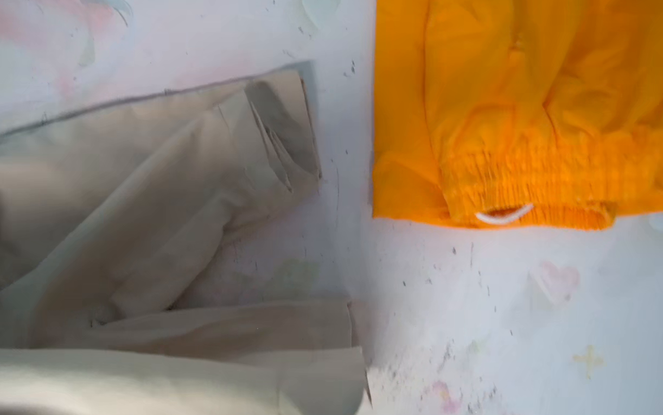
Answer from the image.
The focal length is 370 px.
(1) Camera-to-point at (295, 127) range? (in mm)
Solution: About 314 mm.
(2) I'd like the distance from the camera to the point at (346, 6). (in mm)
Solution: About 324 mm.
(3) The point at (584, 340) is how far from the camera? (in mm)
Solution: About 321 mm.
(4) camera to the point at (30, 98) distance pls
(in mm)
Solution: About 310 mm.
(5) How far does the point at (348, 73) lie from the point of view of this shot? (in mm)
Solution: About 321 mm.
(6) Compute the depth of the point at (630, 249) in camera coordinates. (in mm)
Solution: About 325 mm.
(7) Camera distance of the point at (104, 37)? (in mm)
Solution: About 314 mm.
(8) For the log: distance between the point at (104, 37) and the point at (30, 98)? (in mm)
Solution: About 81 mm.
